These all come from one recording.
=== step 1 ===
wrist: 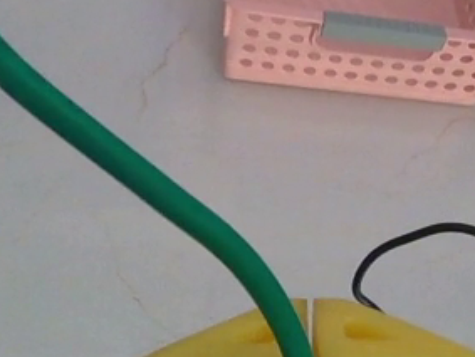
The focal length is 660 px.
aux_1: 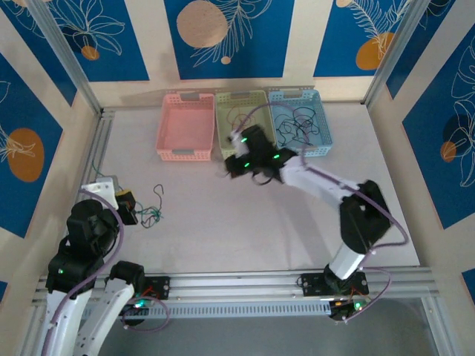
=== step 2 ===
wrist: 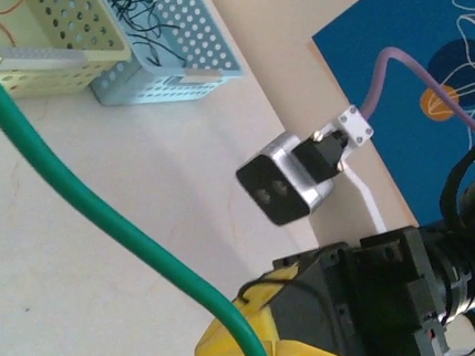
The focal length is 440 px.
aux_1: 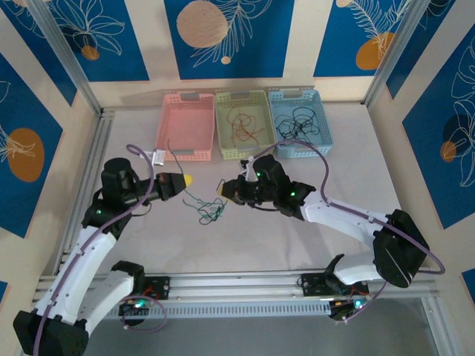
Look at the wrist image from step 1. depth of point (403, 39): 398 mm
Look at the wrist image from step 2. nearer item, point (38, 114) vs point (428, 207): point (38, 114)
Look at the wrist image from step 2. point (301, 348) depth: 84 mm
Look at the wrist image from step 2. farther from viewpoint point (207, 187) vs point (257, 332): point (207, 187)
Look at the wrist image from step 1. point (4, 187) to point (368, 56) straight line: 239 mm
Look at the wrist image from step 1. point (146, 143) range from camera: 434 mm
